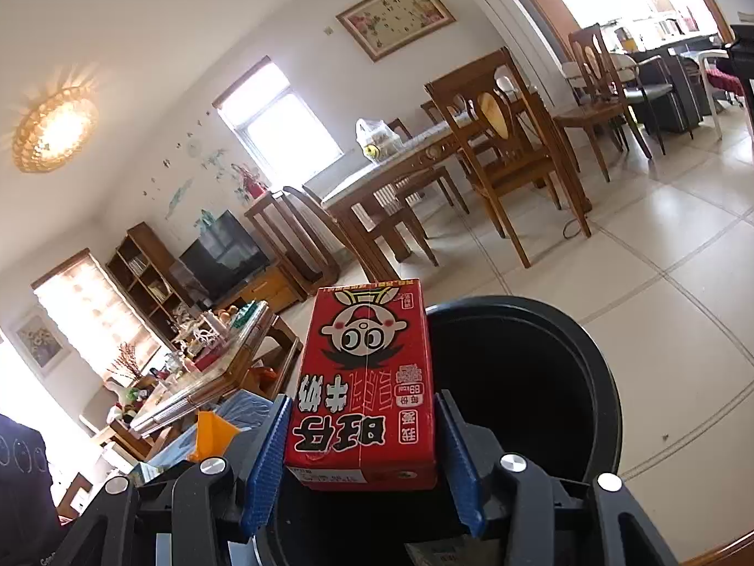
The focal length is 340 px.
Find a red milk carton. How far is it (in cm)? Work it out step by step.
Position in the image: (366, 384)
Endpoints: (296, 389), (433, 384)
Apparent span = √((433 − 296)² + (389 − 384)²) = 137 px
Physical span ≈ 5.1 cm
Depth = focal length × physical span ÷ apparent span = 340 × 5.1 ÷ 137 = 12.7 cm
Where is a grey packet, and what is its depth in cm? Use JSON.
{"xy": [448, 565], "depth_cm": 27.3}
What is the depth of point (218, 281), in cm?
362.8
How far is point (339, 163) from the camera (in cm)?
308.6
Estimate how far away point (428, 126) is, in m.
2.784
